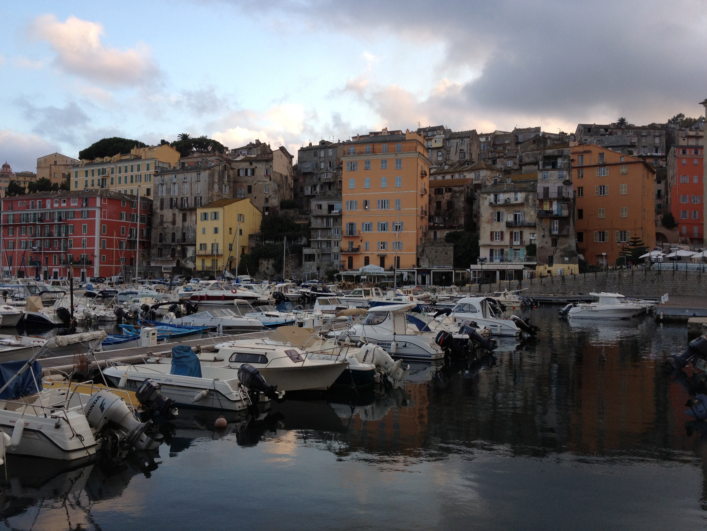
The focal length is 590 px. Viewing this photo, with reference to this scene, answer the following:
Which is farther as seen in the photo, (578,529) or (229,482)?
(229,482)

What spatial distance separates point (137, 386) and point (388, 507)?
9.78 meters

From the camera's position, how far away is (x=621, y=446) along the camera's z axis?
13984 millimetres

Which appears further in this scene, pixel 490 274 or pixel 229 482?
pixel 490 274

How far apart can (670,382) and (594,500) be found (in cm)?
1331

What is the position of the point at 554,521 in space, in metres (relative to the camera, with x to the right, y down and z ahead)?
(3.36, 4.27, 9.92)

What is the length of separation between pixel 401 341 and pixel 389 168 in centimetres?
5285

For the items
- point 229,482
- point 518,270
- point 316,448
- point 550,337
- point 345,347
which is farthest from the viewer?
point 518,270

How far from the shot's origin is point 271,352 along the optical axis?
1842cm

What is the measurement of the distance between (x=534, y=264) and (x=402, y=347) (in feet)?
160

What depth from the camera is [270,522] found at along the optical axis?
992 centimetres

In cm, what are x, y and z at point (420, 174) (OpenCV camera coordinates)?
(853, -1157, 7588)

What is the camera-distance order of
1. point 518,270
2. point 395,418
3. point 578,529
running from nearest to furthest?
1. point 578,529
2. point 395,418
3. point 518,270

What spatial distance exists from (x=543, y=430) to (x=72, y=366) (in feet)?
46.6

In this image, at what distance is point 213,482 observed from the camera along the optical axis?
11.8m

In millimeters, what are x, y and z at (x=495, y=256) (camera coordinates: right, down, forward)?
(17299, -1122, 72438)

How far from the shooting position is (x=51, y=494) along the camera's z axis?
36.2 feet

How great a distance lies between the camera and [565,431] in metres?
15.2

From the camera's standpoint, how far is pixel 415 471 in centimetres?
1219

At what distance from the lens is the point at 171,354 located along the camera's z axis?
68.2 feet

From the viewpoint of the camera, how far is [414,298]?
151ft

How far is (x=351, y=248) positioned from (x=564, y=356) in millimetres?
51234
